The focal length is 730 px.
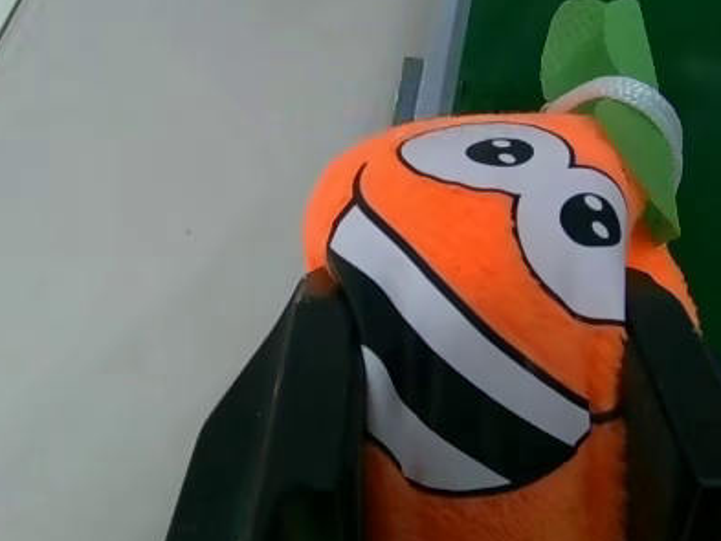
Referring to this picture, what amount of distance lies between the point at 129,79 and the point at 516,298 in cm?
22.8

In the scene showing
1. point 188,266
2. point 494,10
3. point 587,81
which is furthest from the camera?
point 188,266

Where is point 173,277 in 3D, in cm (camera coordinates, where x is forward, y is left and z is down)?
(23.5, 5.9, 0.2)

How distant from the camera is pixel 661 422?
65mm

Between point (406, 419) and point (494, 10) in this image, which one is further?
point (494, 10)

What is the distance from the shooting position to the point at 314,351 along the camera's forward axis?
0.074 meters

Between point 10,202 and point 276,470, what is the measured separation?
22.5cm

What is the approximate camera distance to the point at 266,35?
0.264 meters

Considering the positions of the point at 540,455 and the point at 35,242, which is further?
the point at 35,242

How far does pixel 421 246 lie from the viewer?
0.255 ft

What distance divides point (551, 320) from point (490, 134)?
3.1 cm

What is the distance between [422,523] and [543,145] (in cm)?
4.7

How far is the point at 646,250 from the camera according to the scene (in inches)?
3.59

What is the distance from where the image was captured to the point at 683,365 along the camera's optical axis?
0.070 meters

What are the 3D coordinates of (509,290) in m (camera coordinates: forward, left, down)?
(0.074, -0.015, 0.002)

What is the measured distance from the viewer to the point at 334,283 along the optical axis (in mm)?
86

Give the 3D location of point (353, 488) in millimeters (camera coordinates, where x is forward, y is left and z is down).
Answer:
(64, 1, 19)

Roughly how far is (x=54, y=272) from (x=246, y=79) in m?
0.092

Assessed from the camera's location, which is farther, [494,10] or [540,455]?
[494,10]

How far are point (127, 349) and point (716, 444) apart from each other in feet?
0.638

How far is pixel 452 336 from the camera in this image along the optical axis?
73 mm

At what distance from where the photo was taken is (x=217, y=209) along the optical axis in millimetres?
242

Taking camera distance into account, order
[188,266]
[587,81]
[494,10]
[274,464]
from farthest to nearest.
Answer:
[188,266]
[494,10]
[587,81]
[274,464]
